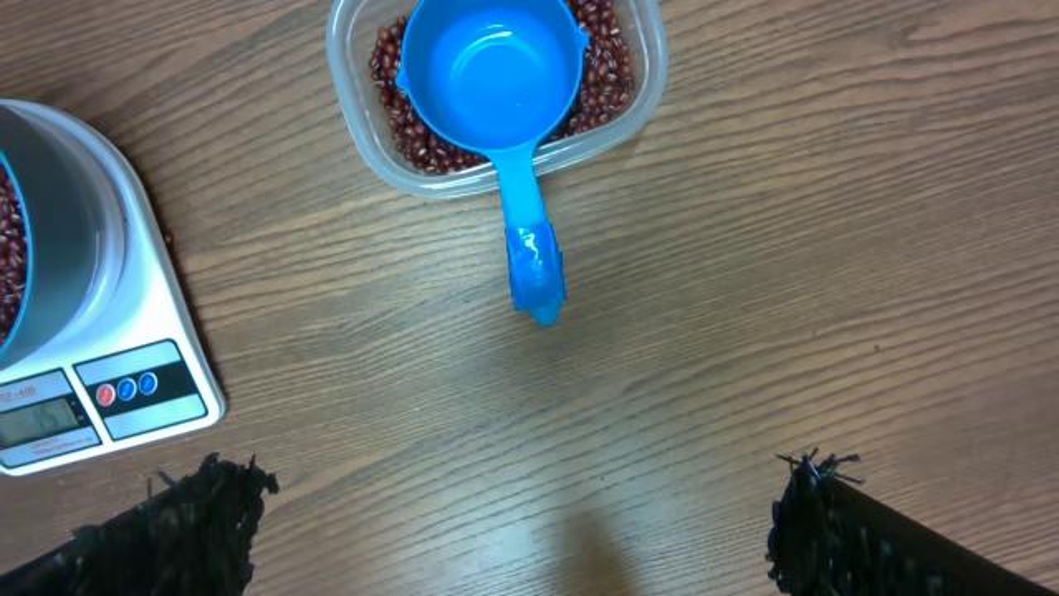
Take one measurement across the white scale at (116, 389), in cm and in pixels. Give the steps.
Physical size ≈ 19.3 cm
Edges: (112, 146), (112, 451)
Size in the image = 451 − 146 = 305 px
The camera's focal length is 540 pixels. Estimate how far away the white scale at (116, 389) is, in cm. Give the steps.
Distance = focal length × physical size ÷ size in the image = 540 × 19.3 ÷ 305 = 34.2 cm
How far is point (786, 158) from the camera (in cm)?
33.4
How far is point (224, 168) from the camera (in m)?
0.336
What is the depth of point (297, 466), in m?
0.362
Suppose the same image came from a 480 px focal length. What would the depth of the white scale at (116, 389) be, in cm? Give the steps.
Distance = focal length × physical size ÷ size in the image = 480 × 19.3 ÷ 305 = 30.4 cm
